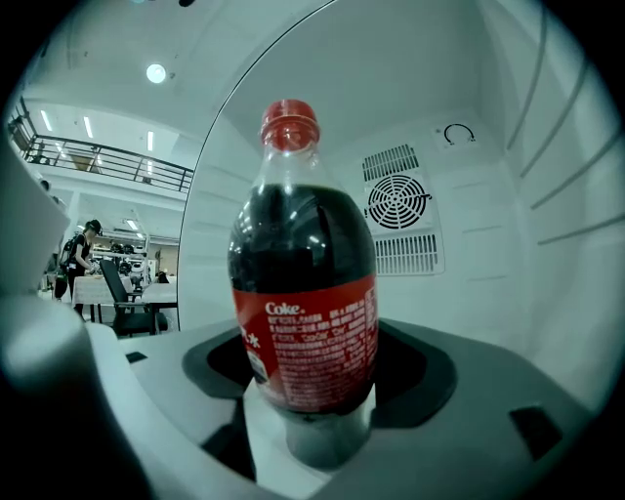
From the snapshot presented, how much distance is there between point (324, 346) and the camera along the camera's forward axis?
4.4cm

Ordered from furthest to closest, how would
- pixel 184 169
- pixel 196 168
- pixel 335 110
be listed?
pixel 184 169, pixel 335 110, pixel 196 168

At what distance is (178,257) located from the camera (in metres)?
0.135

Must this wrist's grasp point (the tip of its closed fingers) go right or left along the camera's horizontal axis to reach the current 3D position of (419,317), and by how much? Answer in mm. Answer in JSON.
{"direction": "right", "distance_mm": 152}

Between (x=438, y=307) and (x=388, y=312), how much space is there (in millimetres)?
71

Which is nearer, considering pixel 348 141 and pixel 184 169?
pixel 348 141

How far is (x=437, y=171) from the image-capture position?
6.25 inches

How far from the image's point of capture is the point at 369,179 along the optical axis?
0.224 metres

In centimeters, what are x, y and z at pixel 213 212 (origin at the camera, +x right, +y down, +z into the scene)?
(-13.3, -4.3, 17.0)

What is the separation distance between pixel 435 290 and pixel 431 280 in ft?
0.047

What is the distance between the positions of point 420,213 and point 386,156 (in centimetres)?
11.2

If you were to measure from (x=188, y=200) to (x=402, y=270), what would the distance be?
294 mm

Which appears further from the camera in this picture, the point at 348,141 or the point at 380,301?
the point at 348,141

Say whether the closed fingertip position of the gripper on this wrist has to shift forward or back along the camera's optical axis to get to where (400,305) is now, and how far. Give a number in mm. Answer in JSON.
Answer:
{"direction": "forward", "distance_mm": 77}

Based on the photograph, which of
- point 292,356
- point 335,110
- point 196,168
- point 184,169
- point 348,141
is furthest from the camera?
point 184,169

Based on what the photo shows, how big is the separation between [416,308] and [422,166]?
0.203 m

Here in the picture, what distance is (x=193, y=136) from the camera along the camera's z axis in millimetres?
2987

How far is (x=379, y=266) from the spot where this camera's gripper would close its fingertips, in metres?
0.146

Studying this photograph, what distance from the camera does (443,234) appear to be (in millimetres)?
155

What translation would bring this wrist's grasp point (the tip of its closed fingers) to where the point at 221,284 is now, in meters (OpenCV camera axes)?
(-0.114, -0.002, 0.064)

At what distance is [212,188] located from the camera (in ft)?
0.555

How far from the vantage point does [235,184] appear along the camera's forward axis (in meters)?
0.198

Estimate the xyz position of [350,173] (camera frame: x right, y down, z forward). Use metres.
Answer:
(0.065, -0.131, 0.248)

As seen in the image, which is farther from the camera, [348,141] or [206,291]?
[348,141]

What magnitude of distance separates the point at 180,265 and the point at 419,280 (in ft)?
0.979

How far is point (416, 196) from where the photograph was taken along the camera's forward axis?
0.175m

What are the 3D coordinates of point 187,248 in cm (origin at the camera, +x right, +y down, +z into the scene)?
(-14.8, 0.4, 14.2)
